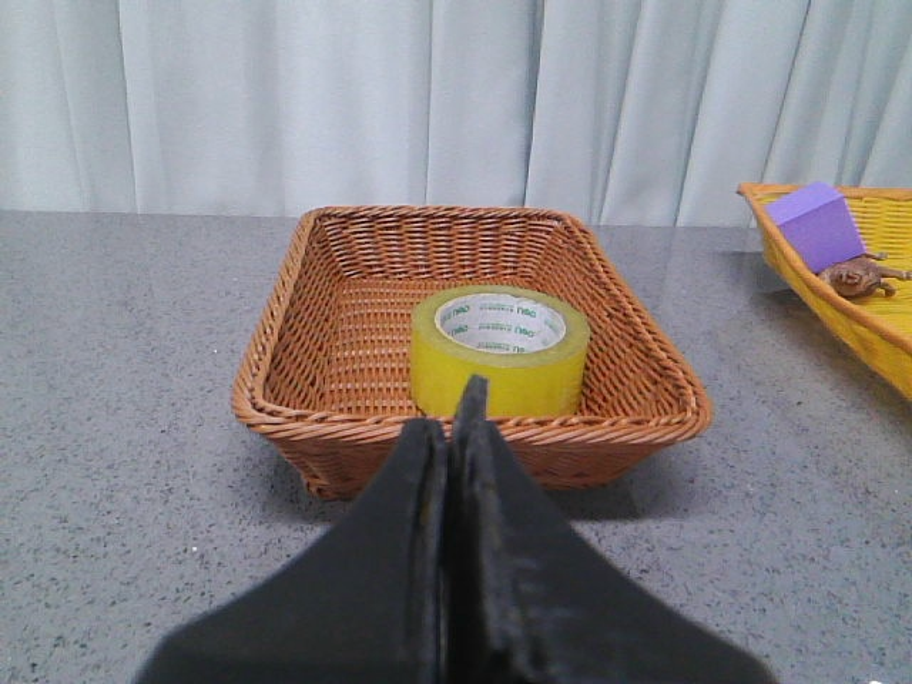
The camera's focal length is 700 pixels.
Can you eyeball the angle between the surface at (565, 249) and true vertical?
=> 25°
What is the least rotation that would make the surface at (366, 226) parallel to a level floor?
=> 76°
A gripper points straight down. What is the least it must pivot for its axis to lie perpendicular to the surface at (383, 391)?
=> 1°
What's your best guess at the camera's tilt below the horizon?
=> 28°
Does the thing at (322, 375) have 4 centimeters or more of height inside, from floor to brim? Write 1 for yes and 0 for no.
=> 1
